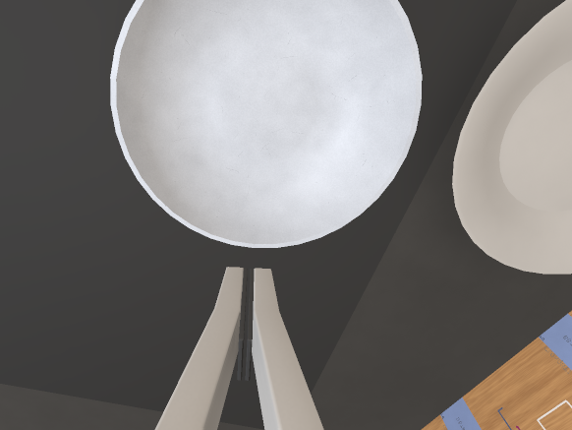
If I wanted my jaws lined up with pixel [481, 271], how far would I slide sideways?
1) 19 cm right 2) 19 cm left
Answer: 1)
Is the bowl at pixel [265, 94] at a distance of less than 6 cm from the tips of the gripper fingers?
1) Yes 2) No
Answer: 2)
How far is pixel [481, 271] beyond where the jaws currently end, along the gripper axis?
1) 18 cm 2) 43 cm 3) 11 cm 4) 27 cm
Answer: 3)
